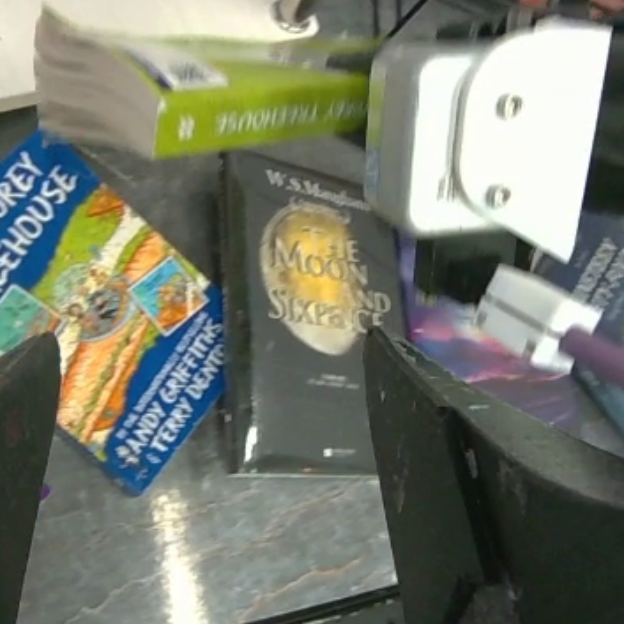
How far does the arm still need to advance before the fingertips are even with the cover @ (x=39, y=250), in millimetres? No need to be exact. Answer in a sentence.
=> The cover @ (x=39, y=250) lies ahead of the gripper tips, along the gripper axis, by 193 millimetres.
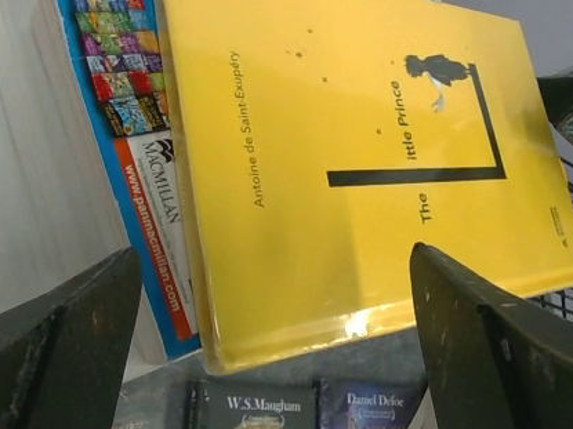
How far does the arm still need to advance before the fingertips are even with the yellow book @ (x=358, y=122), in millimetres? No need to be exact. Answer in a sentence.
=> The yellow book @ (x=358, y=122) lies ahead of the gripper tips, along the gripper axis, by 76 millimetres.
